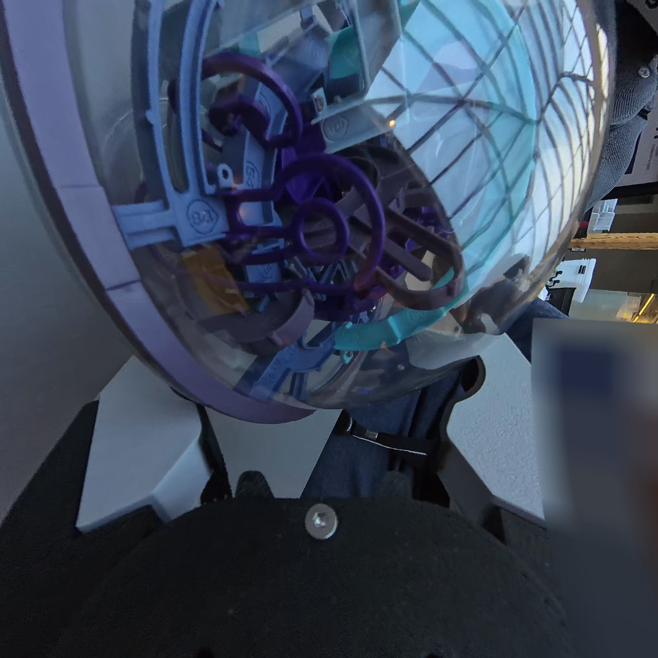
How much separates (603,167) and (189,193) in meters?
0.192

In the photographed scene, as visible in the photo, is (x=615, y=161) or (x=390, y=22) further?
(x=615, y=161)

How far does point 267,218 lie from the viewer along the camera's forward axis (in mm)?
62

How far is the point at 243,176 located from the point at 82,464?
0.243 ft

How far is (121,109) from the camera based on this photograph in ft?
0.142

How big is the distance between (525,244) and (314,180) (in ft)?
0.178

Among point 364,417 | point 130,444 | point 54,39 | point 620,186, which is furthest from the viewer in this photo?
point 620,186

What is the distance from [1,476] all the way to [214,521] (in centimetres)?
14.0

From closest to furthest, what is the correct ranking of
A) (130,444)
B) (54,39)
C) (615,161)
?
(54,39) → (130,444) → (615,161)

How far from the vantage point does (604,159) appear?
138 millimetres

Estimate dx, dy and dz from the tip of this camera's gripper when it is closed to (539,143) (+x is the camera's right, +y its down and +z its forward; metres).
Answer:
(0.046, -0.026, -0.093)

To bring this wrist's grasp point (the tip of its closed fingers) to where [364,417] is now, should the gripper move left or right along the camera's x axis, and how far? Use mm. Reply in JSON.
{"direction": "right", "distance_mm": 45}

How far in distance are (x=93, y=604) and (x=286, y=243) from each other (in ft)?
0.254

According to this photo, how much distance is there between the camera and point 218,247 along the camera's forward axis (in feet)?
0.193

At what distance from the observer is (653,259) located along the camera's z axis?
4.249 m

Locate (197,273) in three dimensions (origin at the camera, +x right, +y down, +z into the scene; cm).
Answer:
(-2.8, -1.2, 6.0)

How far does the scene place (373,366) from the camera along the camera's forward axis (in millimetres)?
81

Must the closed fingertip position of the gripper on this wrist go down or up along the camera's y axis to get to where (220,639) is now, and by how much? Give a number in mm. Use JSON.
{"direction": "down", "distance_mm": 57}

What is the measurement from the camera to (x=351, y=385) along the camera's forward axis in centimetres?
8.4

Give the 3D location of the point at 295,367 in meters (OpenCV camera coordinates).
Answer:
(-0.009, 0.011, 0.076)

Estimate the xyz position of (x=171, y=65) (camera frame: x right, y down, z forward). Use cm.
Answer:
(-2.6, -4.3, 4.5)

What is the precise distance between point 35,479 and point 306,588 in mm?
64

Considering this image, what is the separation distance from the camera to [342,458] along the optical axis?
1.088 ft

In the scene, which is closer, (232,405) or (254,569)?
(254,569)

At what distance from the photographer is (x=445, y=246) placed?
0.218 ft

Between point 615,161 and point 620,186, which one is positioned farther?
point 620,186

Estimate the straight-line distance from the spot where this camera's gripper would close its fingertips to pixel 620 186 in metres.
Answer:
0.840
